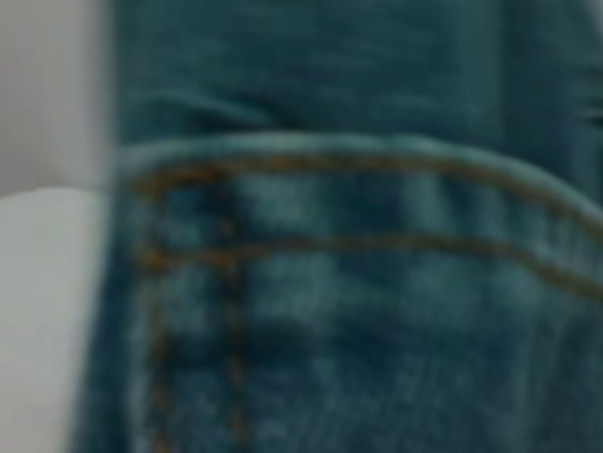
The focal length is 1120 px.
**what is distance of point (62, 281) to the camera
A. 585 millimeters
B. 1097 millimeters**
A.

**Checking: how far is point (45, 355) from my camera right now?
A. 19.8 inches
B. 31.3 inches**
A.

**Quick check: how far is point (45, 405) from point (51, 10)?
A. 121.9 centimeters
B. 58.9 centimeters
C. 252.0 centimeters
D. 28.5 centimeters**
D.

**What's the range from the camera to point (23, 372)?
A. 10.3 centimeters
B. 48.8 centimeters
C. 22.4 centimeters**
B.

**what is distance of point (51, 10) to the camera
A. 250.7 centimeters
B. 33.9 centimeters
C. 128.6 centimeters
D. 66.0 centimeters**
D.

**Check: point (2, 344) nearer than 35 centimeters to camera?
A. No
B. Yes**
A.

